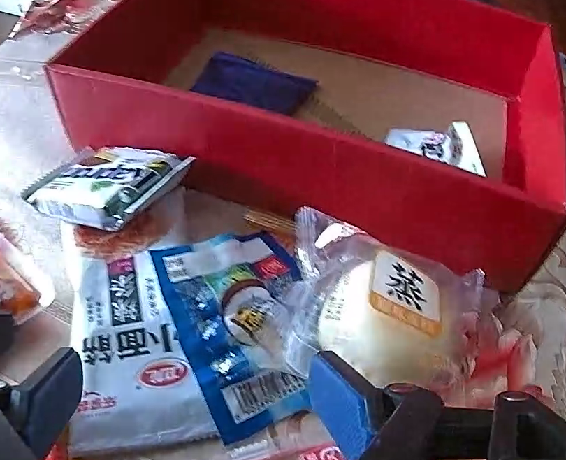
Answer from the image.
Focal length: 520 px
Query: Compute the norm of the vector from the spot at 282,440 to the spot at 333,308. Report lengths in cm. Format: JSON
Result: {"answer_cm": 6.2}
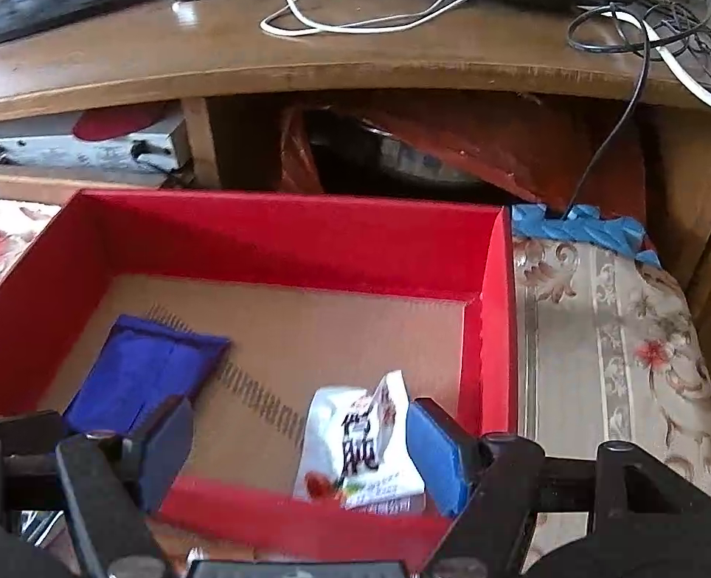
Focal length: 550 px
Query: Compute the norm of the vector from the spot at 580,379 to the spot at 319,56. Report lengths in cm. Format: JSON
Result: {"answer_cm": 24.9}
